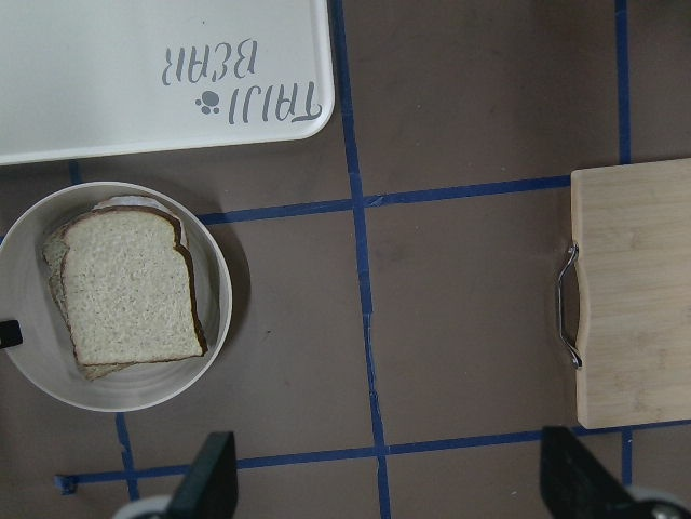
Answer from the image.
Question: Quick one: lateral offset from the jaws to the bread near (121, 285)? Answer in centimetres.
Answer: From here, 20.5 centimetres left.

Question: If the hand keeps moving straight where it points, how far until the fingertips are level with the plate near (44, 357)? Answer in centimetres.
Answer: The plate near (44, 357) is 28.9 centimetres ahead.

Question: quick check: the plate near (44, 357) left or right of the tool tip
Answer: Left, no doubt.

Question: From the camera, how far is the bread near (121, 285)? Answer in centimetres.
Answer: I'd say 42.7 centimetres.

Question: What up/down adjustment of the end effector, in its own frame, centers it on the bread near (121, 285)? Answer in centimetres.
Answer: That's 0.5 centimetres up, gripper frame.

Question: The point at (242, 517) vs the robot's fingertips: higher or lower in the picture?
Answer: The point at (242, 517) is lower in the picture.

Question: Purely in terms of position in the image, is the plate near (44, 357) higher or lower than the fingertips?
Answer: The plate near (44, 357) is higher in the image.

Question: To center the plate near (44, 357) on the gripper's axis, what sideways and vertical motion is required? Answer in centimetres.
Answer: It's 28.9 centimetres left and 6.4 centimetres down.

